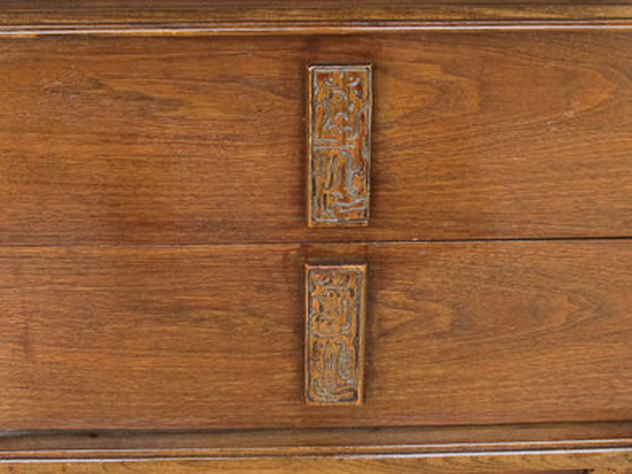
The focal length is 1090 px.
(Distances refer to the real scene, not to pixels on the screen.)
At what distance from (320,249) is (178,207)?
0.11 meters

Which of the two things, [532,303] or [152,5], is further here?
[532,303]

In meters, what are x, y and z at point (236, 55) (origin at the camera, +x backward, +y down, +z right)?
(-0.76, -0.13, -0.06)

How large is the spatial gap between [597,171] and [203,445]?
39 centimetres

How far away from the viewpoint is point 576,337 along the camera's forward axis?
2.88 feet

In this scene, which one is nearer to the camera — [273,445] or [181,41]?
[181,41]

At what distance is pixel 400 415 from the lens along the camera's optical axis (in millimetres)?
910

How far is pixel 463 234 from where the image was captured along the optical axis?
83 cm

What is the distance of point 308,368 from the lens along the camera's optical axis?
0.87 metres

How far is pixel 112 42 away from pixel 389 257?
0.26 m

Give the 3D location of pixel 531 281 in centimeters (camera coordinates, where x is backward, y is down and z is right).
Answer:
(-85, 3, 17)

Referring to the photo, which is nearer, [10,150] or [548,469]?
[10,150]

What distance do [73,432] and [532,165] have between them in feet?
1.42

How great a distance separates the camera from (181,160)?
0.80m

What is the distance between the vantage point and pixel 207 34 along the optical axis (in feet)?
2.46

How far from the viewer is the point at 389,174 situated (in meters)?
0.80

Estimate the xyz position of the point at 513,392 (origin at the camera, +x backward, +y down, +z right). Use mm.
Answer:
(-902, 128, 162)

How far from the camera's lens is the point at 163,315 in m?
0.86

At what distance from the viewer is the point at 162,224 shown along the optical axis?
2.70 feet

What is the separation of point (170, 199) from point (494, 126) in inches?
9.6

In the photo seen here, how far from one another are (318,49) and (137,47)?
0.42ft
